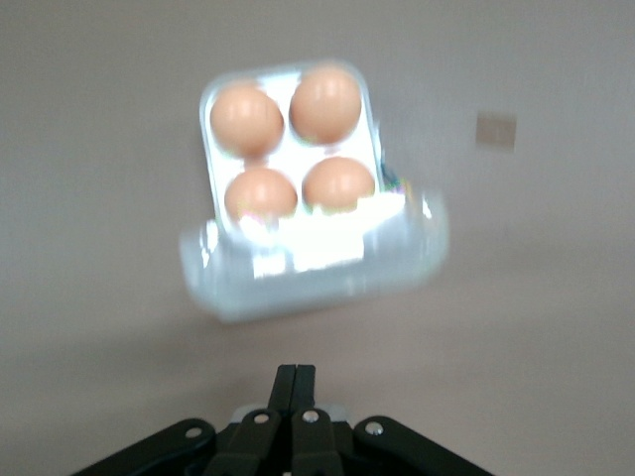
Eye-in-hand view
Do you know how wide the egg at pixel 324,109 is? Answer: roughly 38 millimetres
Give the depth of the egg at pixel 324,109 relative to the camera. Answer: roughly 209 millimetres
